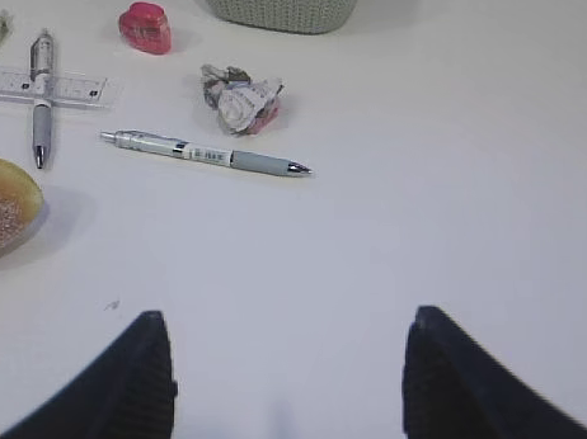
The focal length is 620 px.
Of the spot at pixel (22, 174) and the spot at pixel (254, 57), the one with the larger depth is the spot at pixel (254, 57).
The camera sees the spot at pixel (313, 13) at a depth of fifty centimetres.
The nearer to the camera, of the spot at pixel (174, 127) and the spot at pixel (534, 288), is the spot at pixel (534, 288).
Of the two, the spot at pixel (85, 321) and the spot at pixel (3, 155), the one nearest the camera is the spot at pixel (85, 321).
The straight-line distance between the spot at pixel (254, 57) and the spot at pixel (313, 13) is six centimetres.
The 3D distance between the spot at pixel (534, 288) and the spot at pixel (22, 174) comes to thirty-one centimetres.
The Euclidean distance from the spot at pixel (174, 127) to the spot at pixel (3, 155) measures twelve centimetres.
